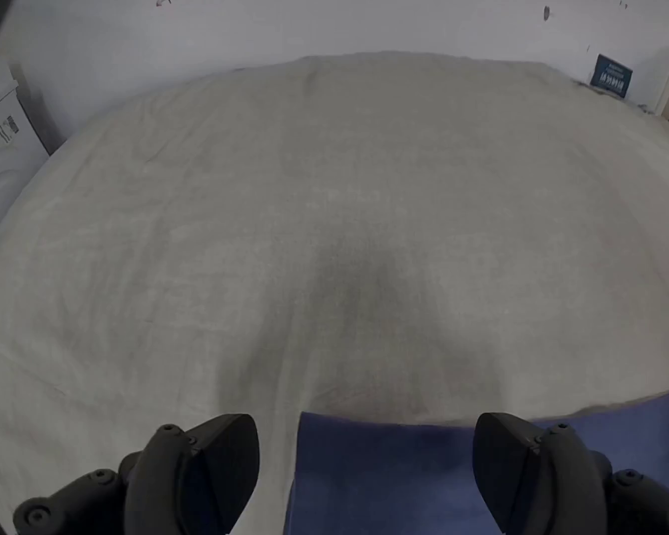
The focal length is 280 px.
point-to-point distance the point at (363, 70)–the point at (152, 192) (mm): 382
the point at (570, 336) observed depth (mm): 122
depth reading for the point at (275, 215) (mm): 199
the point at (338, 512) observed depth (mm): 91
